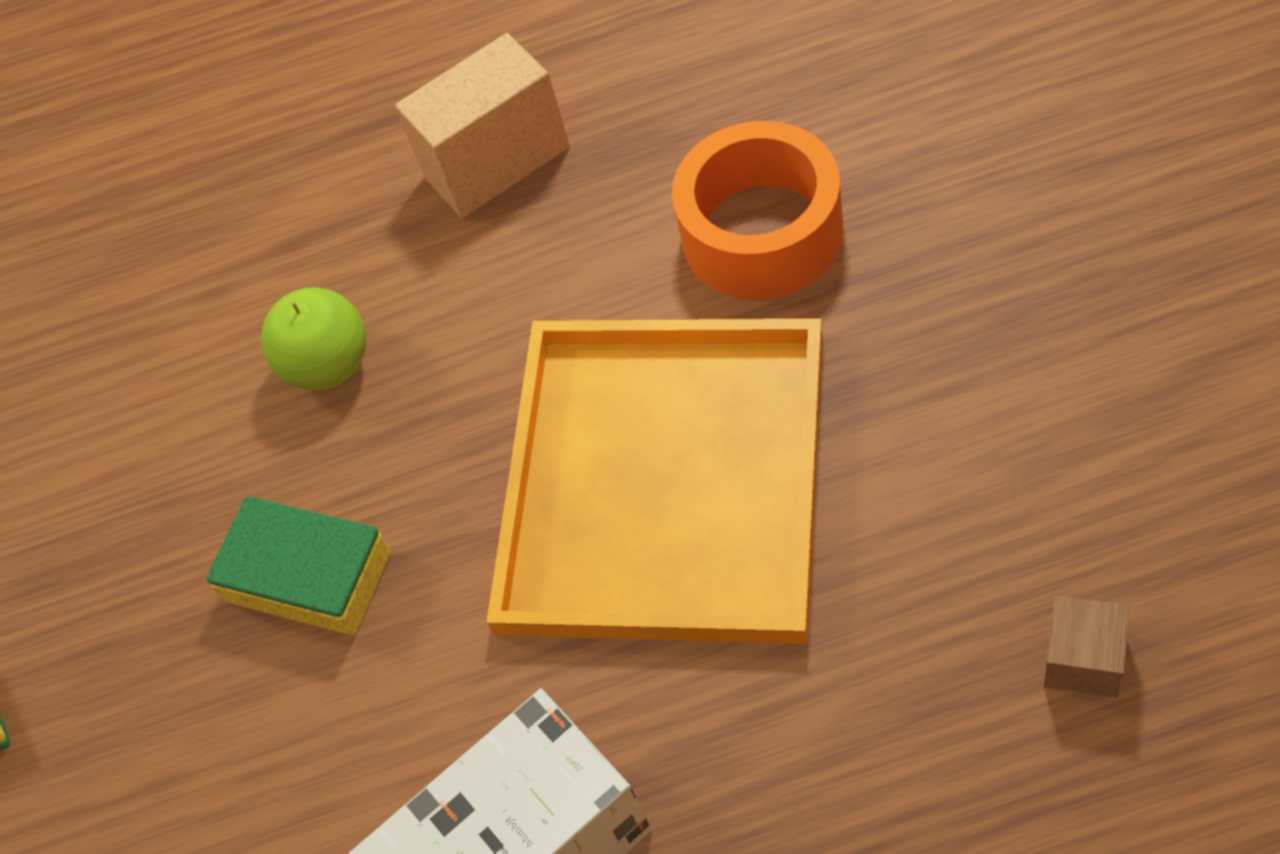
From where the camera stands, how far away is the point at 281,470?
103.7cm

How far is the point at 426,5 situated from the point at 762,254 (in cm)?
37.7

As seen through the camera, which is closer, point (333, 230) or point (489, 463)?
point (489, 463)

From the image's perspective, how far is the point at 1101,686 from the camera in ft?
2.865

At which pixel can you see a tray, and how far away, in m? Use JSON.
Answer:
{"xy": [662, 482], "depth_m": 0.987}

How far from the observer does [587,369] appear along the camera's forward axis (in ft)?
3.400

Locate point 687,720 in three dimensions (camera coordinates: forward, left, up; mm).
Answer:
(912, -26, -160)

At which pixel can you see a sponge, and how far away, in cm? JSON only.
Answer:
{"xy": [299, 564], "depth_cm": 96.4}

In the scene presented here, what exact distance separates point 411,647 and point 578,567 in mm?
106

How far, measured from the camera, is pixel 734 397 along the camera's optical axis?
100.9 cm

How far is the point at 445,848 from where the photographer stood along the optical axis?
821mm

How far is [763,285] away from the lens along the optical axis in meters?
1.034

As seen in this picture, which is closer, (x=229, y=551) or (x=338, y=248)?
(x=229, y=551)

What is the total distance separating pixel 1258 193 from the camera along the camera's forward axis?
3.376 feet

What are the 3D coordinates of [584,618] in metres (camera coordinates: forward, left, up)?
(0.933, 0.031, -0.107)

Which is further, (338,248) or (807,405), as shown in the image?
(338,248)

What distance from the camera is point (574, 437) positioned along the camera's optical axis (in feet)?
3.322

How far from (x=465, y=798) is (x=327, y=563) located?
191 mm

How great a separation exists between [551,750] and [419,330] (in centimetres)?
34.0
